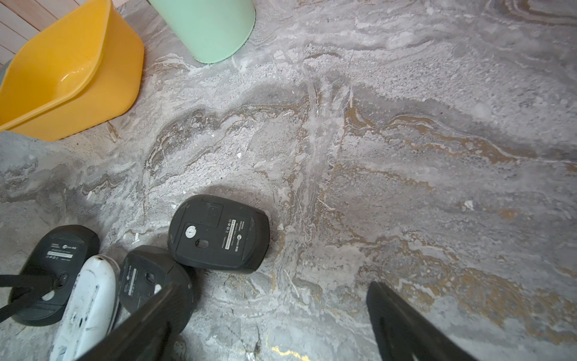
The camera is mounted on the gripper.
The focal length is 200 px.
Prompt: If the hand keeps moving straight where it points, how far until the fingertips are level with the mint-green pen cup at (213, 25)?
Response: approx. 223 mm

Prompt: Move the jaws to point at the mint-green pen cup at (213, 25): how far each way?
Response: 77 mm left / 131 mm up

